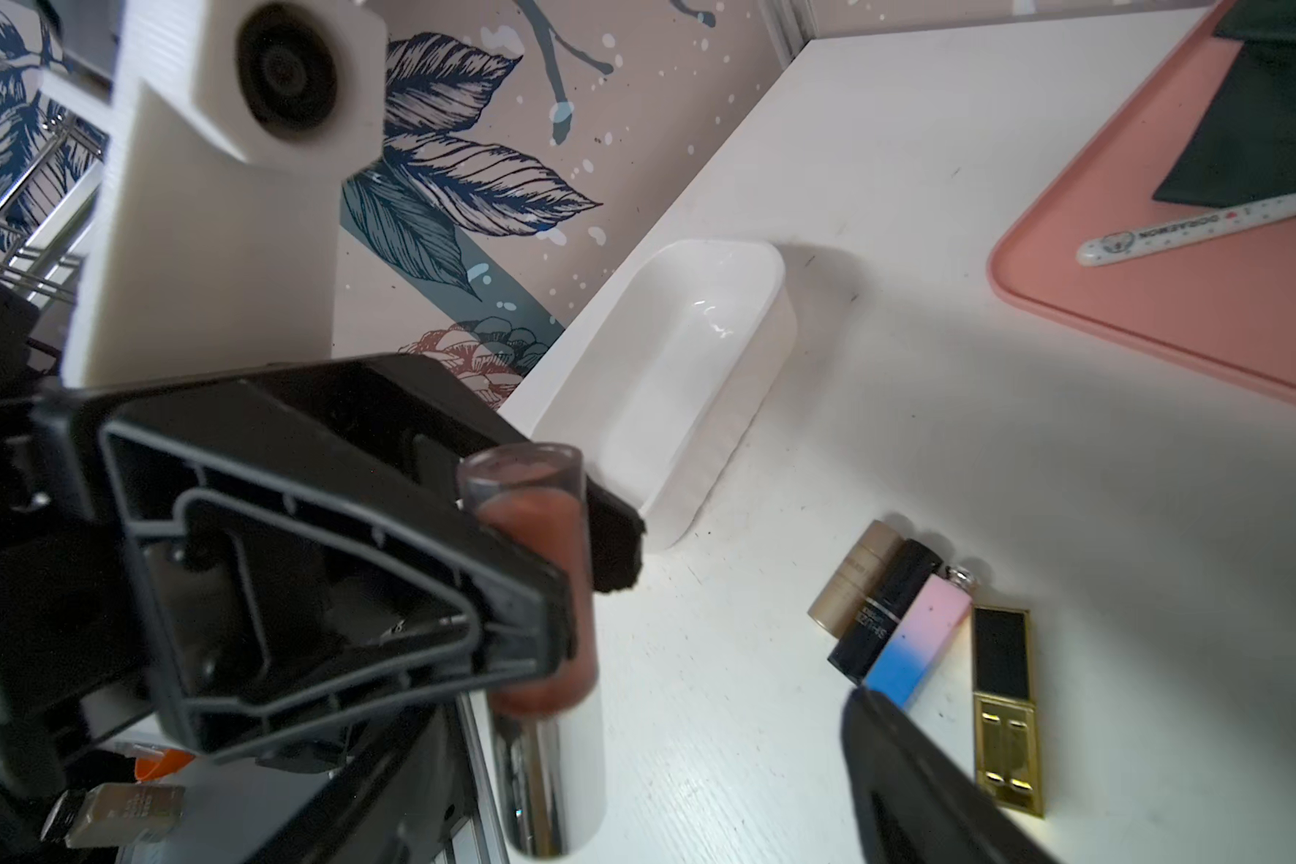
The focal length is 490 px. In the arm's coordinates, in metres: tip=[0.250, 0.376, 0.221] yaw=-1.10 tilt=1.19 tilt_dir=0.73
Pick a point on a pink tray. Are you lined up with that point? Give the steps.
Pink tray: pixel (1213, 315)
Spot straight below the gripper: (646, 714)
Error right in the picture ~ 0.209 m
Error up in the picture ~ 0.177 m
Picture right, in the arm's axes = (cos(yaw), sin(yaw)) = (cos(-1.10), sin(-1.10)) = (0.454, -0.891)
Picture up, in the arm's axes = (-sin(yaw), cos(yaw)) = (0.891, 0.454)
Move = error right * picture right + error up * picture up = 0.209 * (0.454, -0.891) + 0.177 * (0.891, 0.454) = (0.253, -0.106) m
New position = tip + move = (0.250, 0.376) + (0.253, -0.106) = (0.503, 0.270) m
Distance to move = sqrt(0.253**2 + (-0.106)**2) = 0.274 m
Lined up (within 0.02 m)? 0.274 >= 0.02, so no
